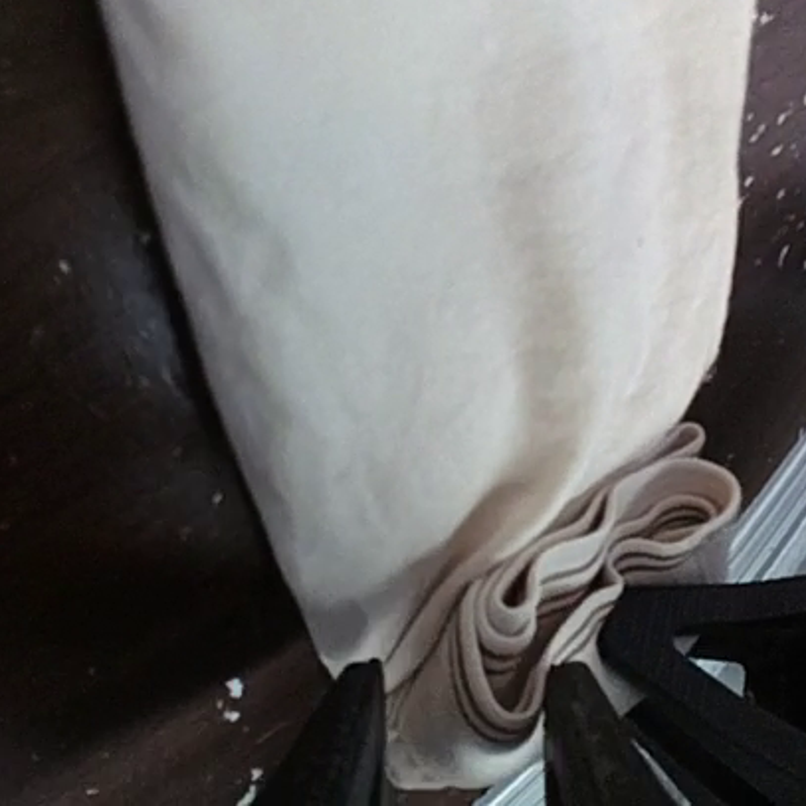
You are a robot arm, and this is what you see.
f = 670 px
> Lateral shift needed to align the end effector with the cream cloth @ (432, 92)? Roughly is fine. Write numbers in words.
Left: four millimetres.
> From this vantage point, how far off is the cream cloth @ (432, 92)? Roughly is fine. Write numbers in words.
Seventy-three millimetres.
